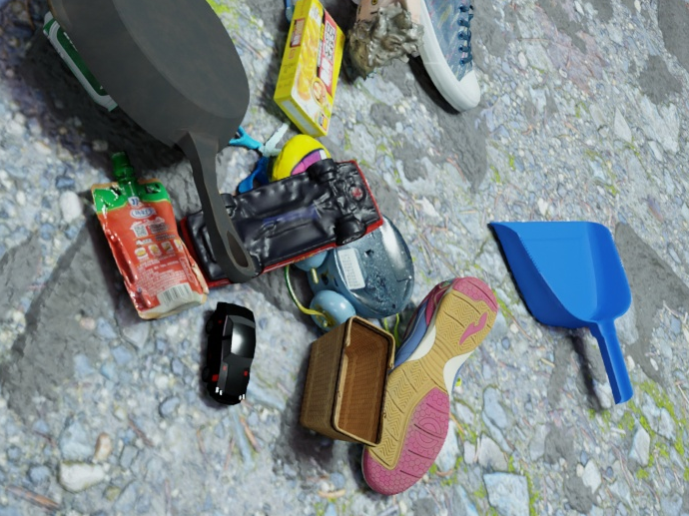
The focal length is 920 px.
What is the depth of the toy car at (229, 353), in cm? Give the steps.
Edge pixels: (233, 303), (227, 405)
Real size ≈ 9.1 cm
Apparent size = sqrt((233 - 227)^2 + (405 - 303)^2) = 102 px
Distance from the camera = focal length * real size / apparent size = 920 * 9.1 / 102 = 82.1 cm
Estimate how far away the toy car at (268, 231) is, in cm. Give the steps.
Edge pixels: (192, 249), (370, 189)
Real size ≈ 17.9 cm
Apparent size = sqrt((370 - 192)^2 + (249 - 189)^2) = 188 px
Distance from the camera = focal length * real size / apparent size = 920 * 17.9 / 188 = 87.6 cm
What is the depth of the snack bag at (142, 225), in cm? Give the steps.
Edge pixels: (113, 153), (180, 311)
Real size ≈ 15.1 cm
Apparent size = sqrt((180 - 113)^2 + (311 - 153)^2) = 172 px
Distance from the camera = focal length * real size / apparent size = 920 * 15.1 / 172 = 80.8 cm
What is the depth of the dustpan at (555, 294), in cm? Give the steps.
Edge pixels: (546, 221), (626, 401)
Real size ≈ 26.2 cm
Apparent size = sqrt((626 - 546)^2 + (401 - 221)^2) = 197 px
Distance from the camera = focal length * real size / apparent size = 920 * 26.2 / 197 = 122.4 cm
